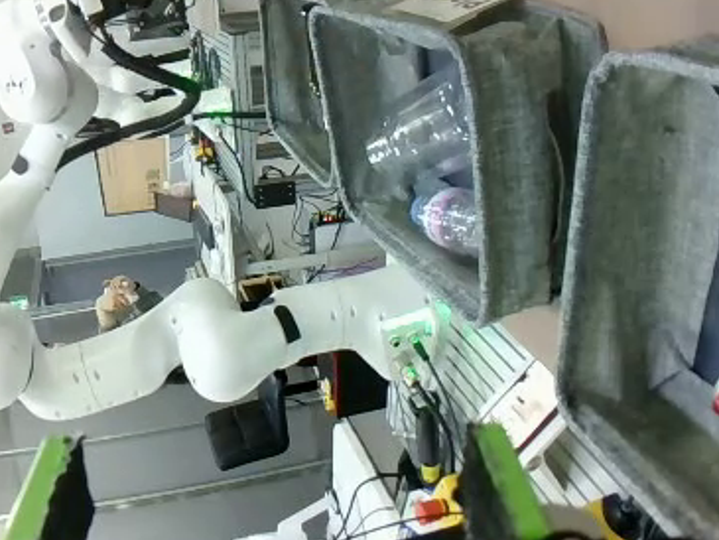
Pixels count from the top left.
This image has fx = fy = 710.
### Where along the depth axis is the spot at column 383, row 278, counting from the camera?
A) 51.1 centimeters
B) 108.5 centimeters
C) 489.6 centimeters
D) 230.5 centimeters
B

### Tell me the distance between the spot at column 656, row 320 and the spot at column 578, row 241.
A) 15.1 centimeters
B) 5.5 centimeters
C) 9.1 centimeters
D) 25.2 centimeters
C

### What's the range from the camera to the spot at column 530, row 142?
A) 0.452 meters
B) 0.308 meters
A

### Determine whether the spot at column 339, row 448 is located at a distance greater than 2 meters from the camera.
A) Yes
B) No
B

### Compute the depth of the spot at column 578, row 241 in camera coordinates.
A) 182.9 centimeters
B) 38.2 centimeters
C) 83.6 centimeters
B

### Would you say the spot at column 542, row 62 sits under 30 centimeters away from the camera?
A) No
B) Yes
A

